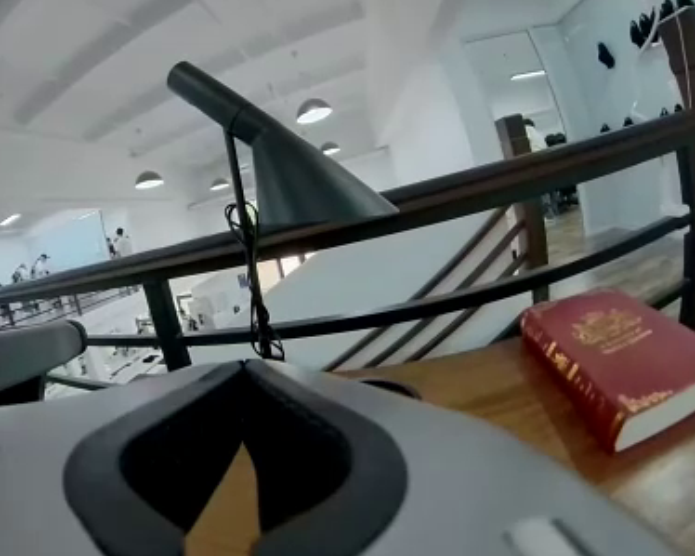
**Question:** The spot at pixel 316,17: more than 4.8 m from the lens or not?
**Answer:** no

**Question:** The spot at pixel 400,246: more than 1 m from the lens or not?
**Answer:** yes

**Question:** The spot at pixel 12,116: more than 0.9 m from the lens or not?
**Answer:** yes

**Question:** The spot at pixel 54,73: more than 1 m from the lens or not?
**Answer:** yes

